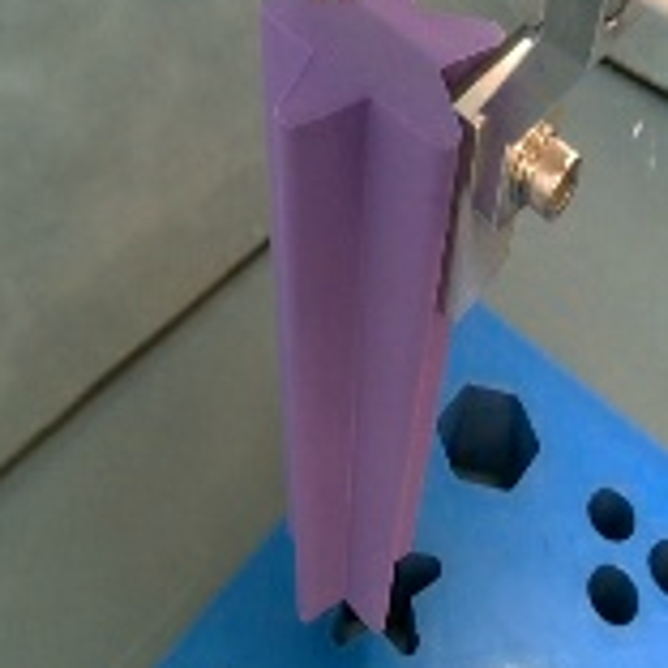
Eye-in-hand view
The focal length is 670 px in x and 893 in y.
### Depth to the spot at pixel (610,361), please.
Approximately 36.2 centimeters

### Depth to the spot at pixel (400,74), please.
Approximately 12.3 centimeters

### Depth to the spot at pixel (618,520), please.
Approximately 26.8 centimeters

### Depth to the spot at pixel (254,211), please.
Approximately 41.4 centimeters

